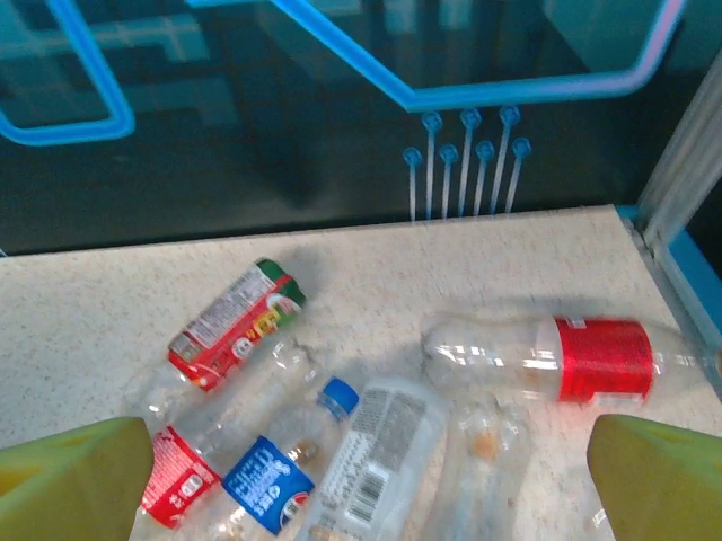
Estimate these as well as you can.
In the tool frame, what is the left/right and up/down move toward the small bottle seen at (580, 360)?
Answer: right 157 millimetres / down 126 millimetres
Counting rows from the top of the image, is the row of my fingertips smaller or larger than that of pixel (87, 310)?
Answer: larger
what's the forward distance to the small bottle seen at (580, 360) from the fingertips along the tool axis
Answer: 194 millimetres
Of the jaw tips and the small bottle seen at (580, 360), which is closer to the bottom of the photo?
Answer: the jaw tips
